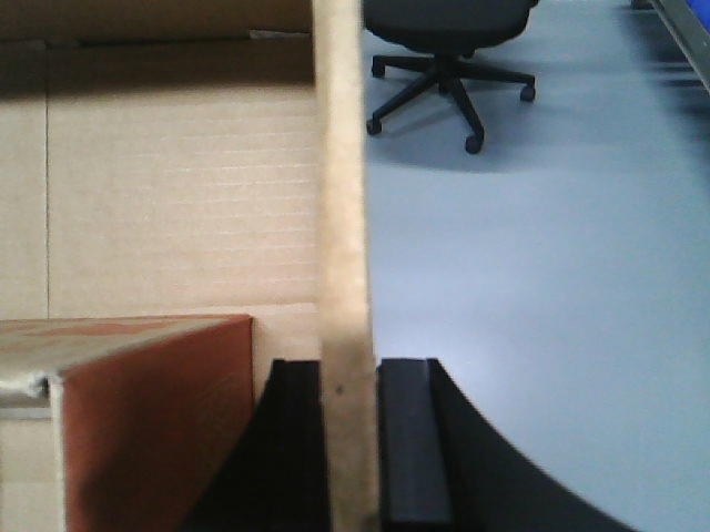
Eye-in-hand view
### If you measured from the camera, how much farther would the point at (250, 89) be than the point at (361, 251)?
18.6 centimetres

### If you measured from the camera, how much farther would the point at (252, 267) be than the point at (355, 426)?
18.1 centimetres

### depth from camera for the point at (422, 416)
9.1 centimetres

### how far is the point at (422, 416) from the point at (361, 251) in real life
3.0 centimetres

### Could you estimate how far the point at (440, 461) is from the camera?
8.1 centimetres

